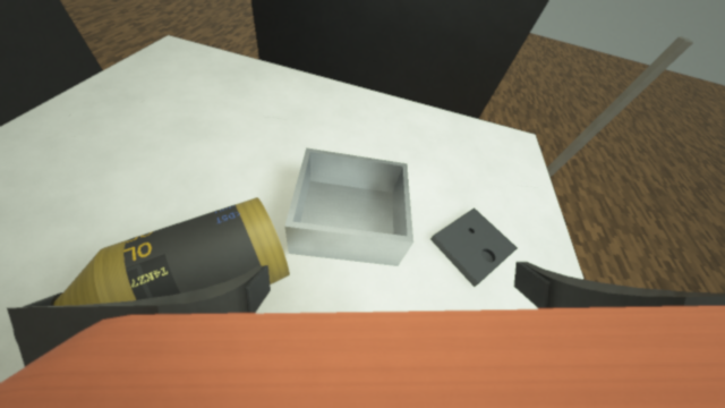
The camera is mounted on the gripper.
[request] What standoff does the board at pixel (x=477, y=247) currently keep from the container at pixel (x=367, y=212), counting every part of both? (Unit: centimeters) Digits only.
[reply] 3
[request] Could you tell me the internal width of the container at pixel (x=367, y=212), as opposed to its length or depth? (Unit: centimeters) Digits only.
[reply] 7
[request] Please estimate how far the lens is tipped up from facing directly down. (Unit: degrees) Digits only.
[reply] 38
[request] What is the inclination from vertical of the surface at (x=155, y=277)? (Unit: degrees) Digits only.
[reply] 66
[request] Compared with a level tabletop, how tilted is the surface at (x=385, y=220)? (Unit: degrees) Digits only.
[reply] 0
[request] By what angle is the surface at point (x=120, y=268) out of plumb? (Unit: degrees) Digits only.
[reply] 88
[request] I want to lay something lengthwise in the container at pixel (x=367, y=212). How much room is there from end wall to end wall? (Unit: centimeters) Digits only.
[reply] 8
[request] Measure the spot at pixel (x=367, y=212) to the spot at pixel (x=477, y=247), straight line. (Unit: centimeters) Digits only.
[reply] 11
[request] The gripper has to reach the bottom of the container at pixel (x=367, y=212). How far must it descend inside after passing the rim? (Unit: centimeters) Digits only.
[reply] 4
